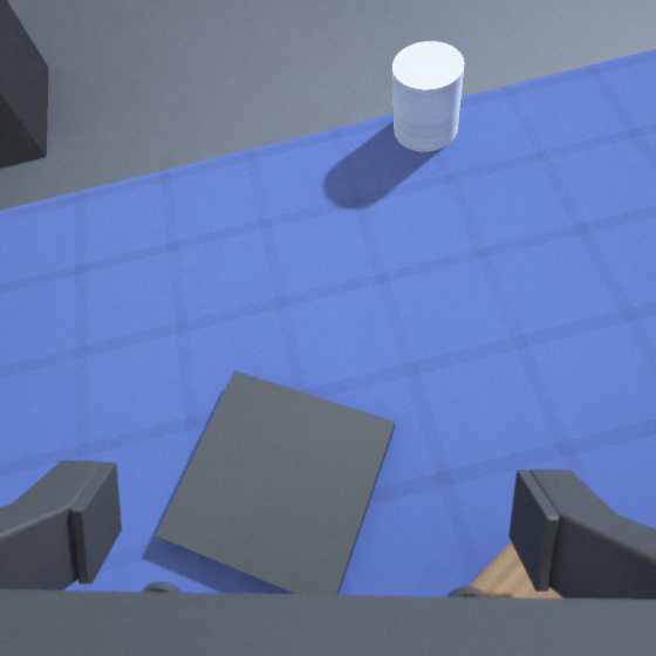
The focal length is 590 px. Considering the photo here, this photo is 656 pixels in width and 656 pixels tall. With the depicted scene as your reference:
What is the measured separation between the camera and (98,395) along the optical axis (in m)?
0.207

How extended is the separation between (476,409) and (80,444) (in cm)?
13.1

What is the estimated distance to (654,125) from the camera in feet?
0.771

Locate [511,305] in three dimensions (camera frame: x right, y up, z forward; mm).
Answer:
(63, 8, 205)

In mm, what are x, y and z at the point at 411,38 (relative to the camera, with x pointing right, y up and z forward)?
(195, 674, 1379)

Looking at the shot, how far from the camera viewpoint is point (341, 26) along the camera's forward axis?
56.24 inches

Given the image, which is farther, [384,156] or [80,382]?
[384,156]

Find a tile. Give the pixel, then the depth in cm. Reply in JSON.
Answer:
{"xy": [280, 485], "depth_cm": 17.9}

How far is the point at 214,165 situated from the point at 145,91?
1.302 meters

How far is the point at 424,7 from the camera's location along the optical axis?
142.6cm

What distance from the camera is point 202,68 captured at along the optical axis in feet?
4.640

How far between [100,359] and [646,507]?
18.3cm

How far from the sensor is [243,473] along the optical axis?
18.2 cm

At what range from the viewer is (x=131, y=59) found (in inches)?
57.55

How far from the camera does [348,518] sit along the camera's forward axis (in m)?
0.172

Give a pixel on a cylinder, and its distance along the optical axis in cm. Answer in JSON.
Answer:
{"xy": [426, 95], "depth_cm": 21.7}

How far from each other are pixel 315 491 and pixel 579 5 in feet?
5.063

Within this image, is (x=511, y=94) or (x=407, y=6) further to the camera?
(x=407, y=6)

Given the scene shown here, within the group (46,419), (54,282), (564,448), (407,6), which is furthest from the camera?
(407,6)
